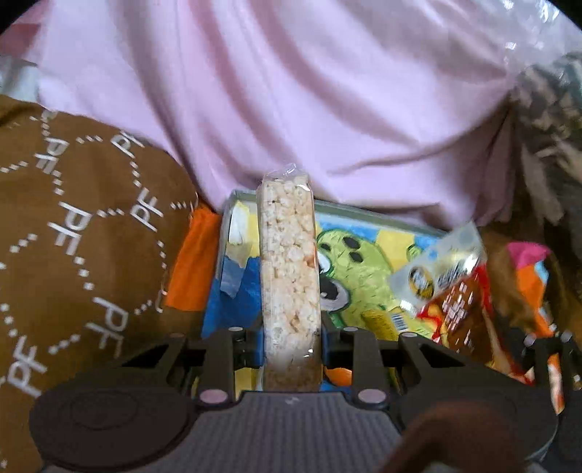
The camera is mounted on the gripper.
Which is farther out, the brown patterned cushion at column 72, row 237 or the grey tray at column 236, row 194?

grey tray

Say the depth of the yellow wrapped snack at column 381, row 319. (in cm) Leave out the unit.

25.8

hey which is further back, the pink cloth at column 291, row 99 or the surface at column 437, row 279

pink cloth at column 291, row 99

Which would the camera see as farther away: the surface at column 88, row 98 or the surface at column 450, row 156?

surface at column 450, row 156

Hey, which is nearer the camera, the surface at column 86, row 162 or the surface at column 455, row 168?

surface at column 86, row 162

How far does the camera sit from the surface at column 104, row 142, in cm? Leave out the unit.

16.8

